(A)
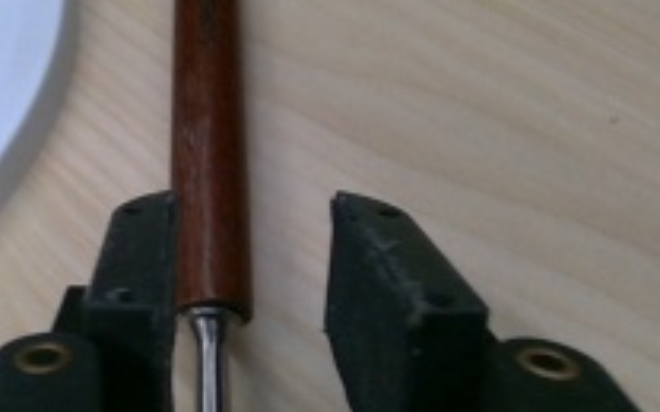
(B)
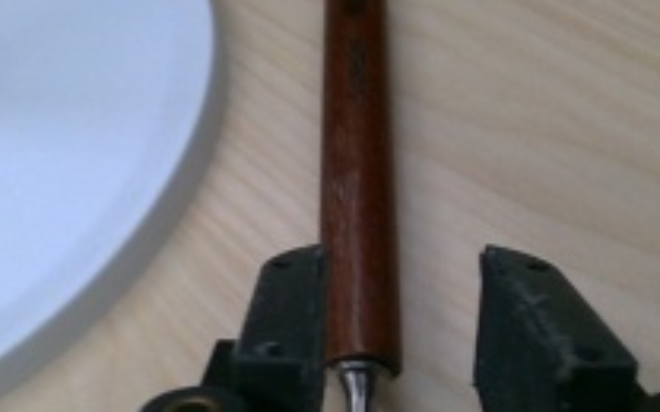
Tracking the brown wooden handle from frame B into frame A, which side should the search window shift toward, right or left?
left
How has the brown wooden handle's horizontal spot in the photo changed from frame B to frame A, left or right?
left
